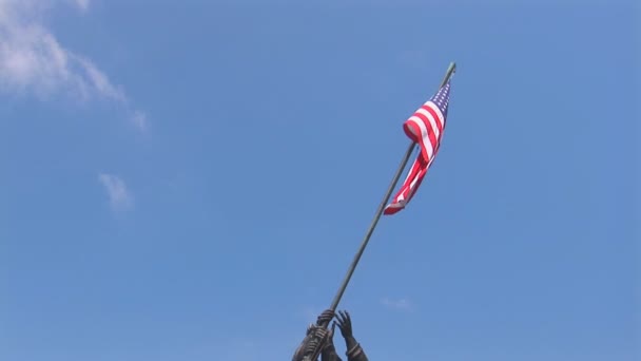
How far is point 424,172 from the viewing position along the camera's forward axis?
16.7m

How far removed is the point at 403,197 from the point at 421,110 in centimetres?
192

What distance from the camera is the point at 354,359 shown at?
1555 cm

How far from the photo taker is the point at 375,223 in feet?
52.6

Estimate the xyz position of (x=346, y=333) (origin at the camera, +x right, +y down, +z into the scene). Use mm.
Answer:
(461, 2720, 15695)

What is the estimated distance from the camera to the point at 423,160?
54.9ft

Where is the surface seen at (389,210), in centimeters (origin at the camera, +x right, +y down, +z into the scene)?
(128, 56, 1625)

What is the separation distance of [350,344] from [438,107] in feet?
16.8

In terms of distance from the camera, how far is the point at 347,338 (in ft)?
51.4

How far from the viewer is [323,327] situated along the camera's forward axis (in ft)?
50.2

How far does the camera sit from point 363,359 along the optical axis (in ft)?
51.2

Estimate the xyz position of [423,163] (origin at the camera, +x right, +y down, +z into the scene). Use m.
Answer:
(1.96, -0.33, 16.72)

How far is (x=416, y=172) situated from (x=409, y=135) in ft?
2.38

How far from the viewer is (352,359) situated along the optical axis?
51.1ft

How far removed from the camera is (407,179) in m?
16.8

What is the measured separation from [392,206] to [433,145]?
1.62 m
